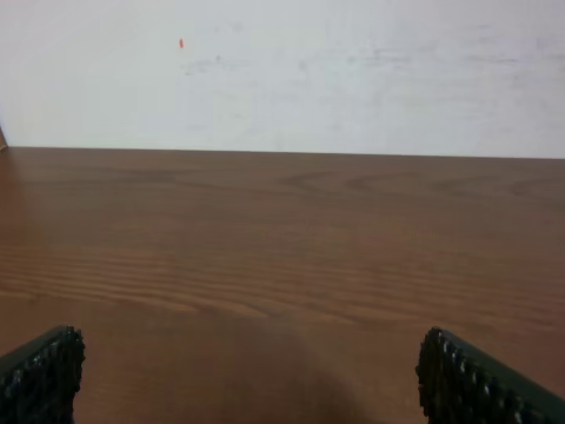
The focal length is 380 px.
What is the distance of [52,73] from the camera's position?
1.914ft

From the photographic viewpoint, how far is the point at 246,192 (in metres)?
0.508

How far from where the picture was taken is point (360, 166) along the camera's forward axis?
57.5cm

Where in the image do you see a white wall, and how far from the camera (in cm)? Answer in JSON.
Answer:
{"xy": [285, 71], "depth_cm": 56.0}

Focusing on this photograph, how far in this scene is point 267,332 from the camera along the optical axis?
310mm

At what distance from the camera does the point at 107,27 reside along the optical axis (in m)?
0.543

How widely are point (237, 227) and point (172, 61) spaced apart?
0.976ft

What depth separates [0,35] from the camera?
0.557 meters

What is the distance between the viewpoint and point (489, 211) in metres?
0.472

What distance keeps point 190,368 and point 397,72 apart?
0.474 metres

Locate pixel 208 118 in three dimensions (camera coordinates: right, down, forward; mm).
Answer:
(-118, -149, 604)

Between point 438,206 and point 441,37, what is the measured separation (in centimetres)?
23.3

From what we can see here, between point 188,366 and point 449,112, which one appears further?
point 449,112

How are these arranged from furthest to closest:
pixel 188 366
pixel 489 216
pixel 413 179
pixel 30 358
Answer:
pixel 413 179
pixel 489 216
pixel 188 366
pixel 30 358

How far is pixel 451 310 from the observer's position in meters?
0.334

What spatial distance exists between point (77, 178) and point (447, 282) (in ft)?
1.664

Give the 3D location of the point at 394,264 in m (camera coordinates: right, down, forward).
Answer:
(0.110, 0.052, 0.385)

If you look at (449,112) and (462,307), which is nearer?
(462,307)
